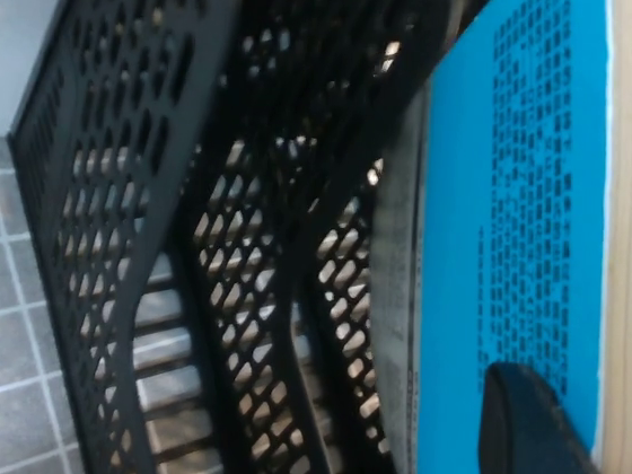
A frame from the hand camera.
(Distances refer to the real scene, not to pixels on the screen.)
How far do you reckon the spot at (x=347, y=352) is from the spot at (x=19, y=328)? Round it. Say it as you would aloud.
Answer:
Nineteen centimetres.
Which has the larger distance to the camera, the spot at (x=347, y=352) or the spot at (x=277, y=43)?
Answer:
The spot at (x=347, y=352).
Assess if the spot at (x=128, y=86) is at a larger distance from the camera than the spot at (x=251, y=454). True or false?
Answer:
False.
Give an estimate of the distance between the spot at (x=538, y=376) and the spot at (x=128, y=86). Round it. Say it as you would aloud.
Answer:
Twenty centimetres.
